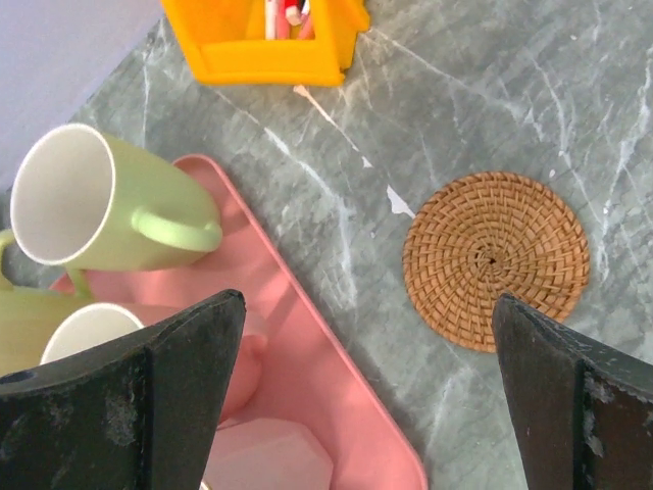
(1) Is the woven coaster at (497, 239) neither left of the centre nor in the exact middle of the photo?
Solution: yes
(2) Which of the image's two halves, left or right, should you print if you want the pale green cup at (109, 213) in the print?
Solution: left
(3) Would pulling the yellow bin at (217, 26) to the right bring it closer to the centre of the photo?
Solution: yes
